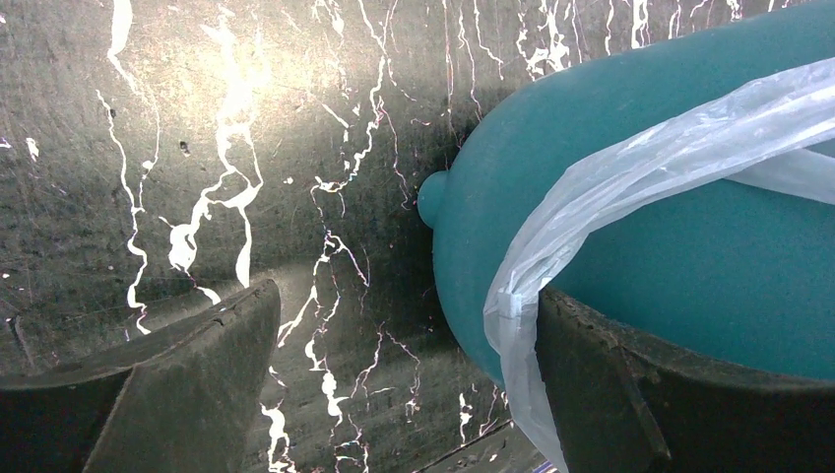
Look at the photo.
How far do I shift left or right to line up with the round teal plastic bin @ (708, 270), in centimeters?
8.1cm right

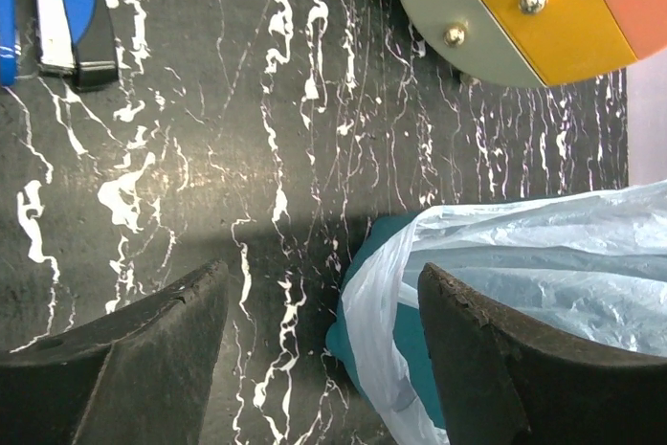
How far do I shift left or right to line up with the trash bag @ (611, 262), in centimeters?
11.8cm right

